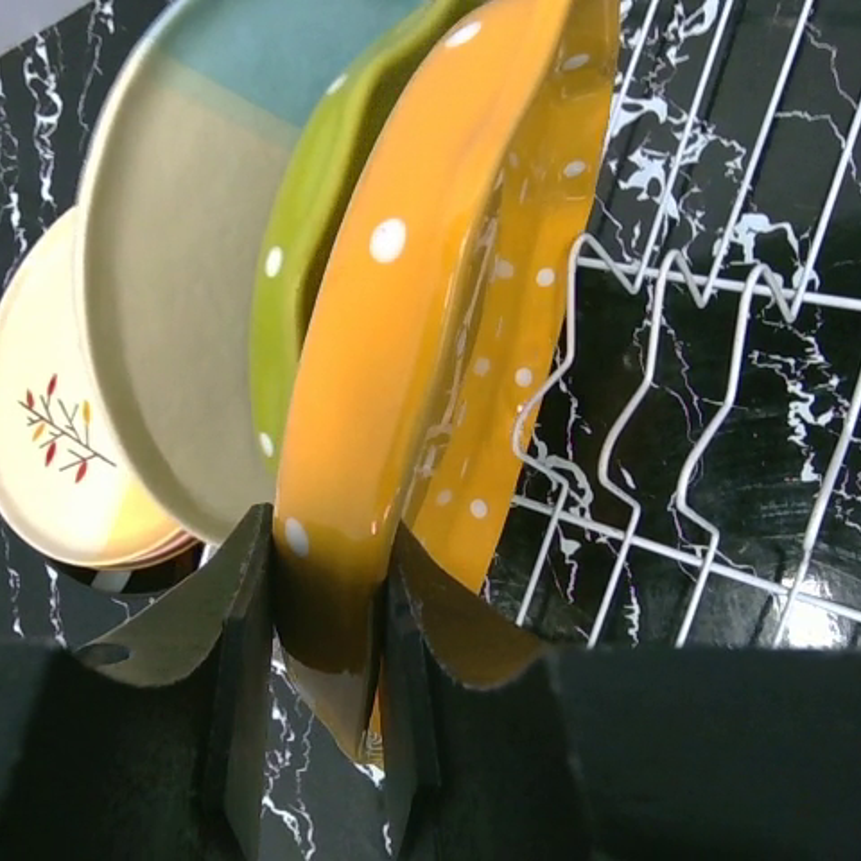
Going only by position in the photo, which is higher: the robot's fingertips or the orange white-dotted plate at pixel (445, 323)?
The orange white-dotted plate at pixel (445, 323)
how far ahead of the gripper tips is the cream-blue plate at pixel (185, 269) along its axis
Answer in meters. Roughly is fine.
0.09 m
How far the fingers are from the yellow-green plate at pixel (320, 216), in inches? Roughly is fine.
3 in
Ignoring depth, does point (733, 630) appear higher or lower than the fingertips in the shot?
Lower
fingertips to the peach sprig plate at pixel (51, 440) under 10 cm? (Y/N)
N
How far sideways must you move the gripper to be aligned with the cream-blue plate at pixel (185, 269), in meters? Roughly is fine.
Left 0.04 m
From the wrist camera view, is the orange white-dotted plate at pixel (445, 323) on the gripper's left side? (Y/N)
N
